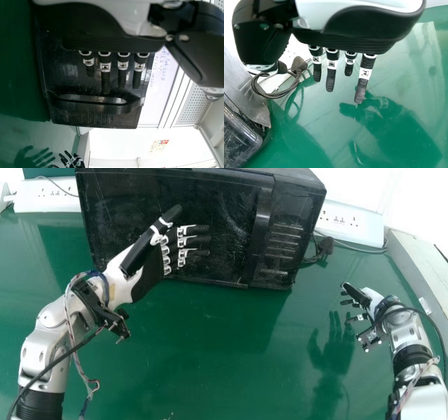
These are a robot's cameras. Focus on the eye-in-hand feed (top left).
[request] Camera-to-point at <11, 40> range?
[reply] I'd estimate 0.184m.
[request] Now determine: the point at <146, 131> or the handle at <94, 105>, which is farther from the camera?
[reply] It's the point at <146, 131>.
[request] Need depth of the point at <8, 80> from the camera.
[reply] Maybe 0.187m.
